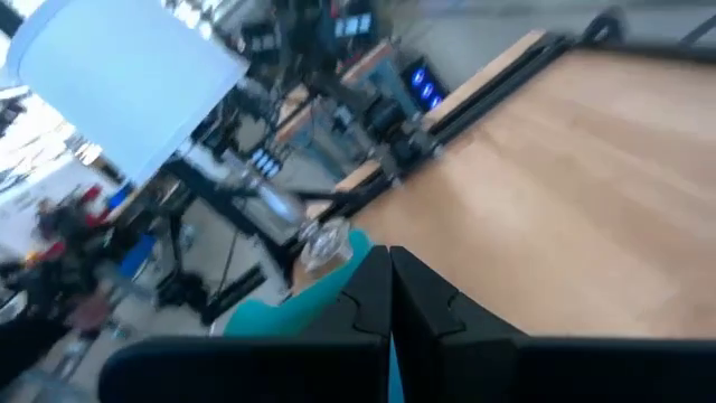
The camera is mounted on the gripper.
1. Pick the nearer of the point at (160, 100) and the point at (480, 52).
point at (160, 100)
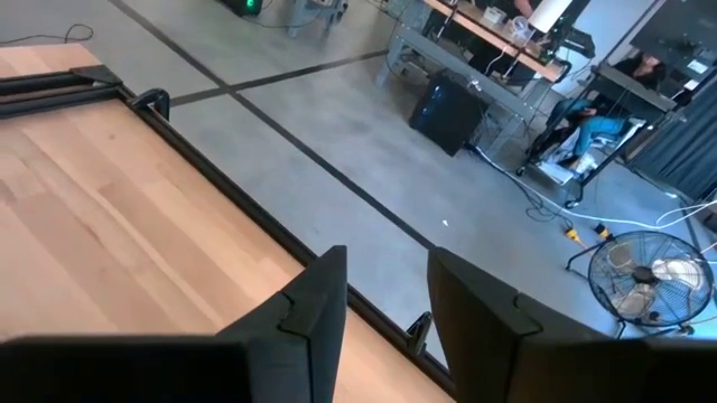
2. Pick the nearer of the point at (447, 284) and the point at (112, 167).
point at (447, 284)
